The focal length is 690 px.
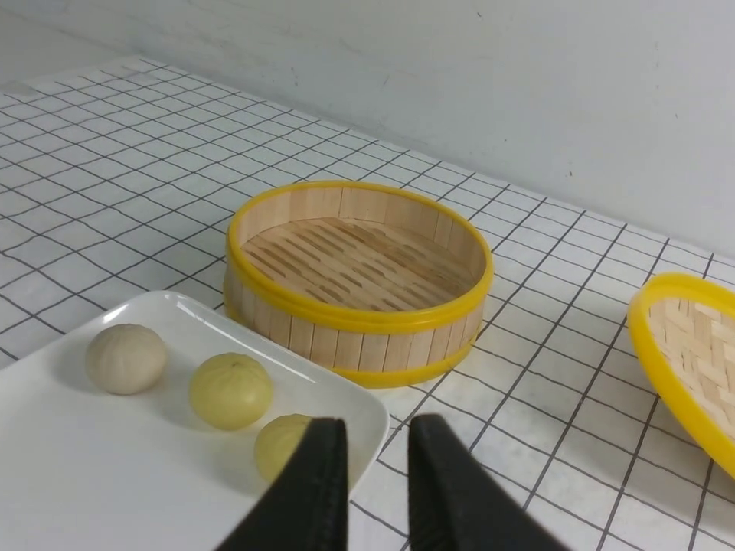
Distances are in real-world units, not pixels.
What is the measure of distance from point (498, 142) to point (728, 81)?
251 mm

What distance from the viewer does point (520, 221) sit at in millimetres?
784

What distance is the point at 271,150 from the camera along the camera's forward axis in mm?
877

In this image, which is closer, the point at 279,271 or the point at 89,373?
the point at 89,373

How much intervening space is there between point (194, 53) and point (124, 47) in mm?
165

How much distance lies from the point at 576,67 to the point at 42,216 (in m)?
0.585

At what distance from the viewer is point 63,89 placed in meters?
1.010

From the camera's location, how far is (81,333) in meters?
0.513

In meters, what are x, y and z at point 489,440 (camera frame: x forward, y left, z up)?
(0.492, -0.086, -0.117)

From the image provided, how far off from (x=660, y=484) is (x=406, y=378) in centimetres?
18.7

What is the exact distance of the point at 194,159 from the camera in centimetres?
83.9

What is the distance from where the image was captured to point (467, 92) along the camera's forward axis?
0.848 meters

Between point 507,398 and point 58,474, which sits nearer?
point 58,474

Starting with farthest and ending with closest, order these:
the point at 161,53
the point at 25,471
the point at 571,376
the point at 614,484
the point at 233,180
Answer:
the point at 161,53 > the point at 233,180 > the point at 571,376 > the point at 614,484 > the point at 25,471

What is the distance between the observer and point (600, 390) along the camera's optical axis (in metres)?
0.552

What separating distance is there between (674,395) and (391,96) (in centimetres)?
58.0

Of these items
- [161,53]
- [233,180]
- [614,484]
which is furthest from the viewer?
[161,53]

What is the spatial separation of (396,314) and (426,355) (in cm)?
4.9

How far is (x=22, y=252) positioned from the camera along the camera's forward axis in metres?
0.645

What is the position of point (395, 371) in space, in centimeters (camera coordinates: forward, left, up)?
(51.9, -2.1, -7.2)

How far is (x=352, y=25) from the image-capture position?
89.4cm

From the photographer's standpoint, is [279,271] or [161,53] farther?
[161,53]

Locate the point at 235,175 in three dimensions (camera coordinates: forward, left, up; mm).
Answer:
(809, 154, 117)
